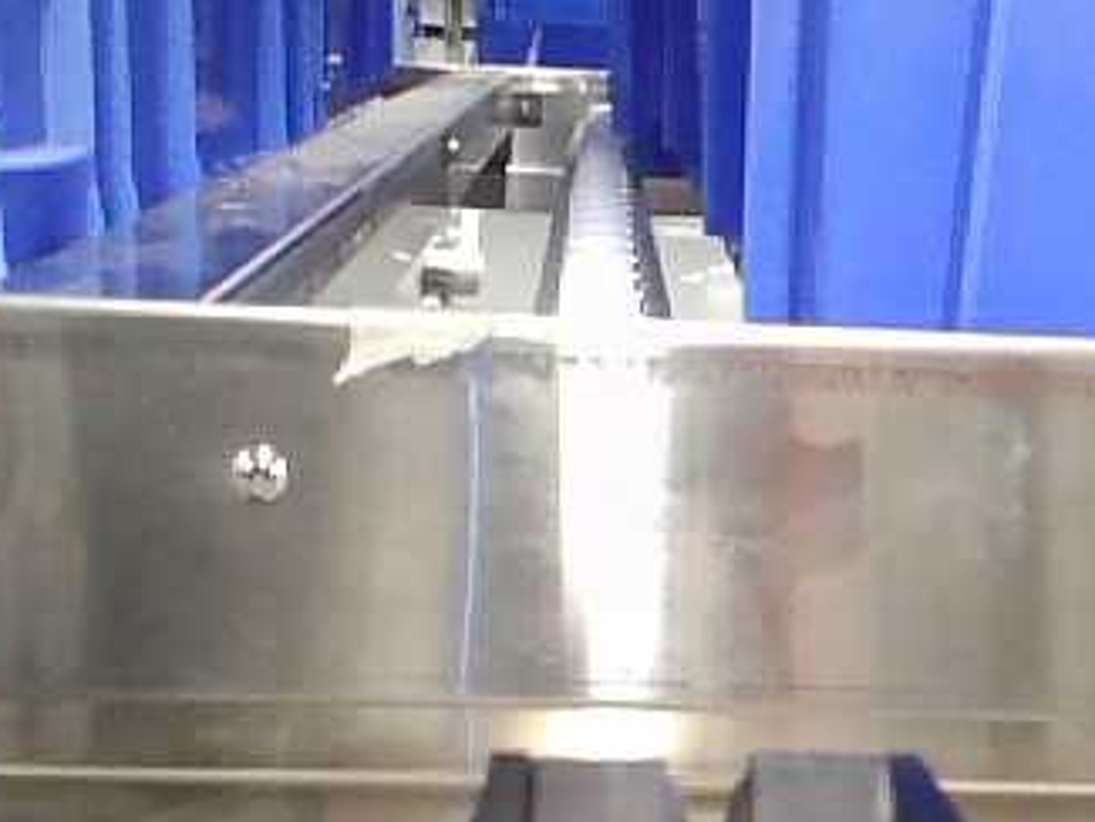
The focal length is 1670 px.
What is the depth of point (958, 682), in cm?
28.7
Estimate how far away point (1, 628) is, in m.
0.276
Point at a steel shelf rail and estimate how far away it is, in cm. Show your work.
Position in the image: (8, 577)
Opposite edges: (703, 812), (711, 327)
Apparent size = √((711 - 703)² + (812 - 327)²) = 485 px
True size ≈ 8.5 cm
Depth = focal length × true size / apparent size = 1670 × 8.5 / 485 = 29.3 cm
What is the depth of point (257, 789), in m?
0.285
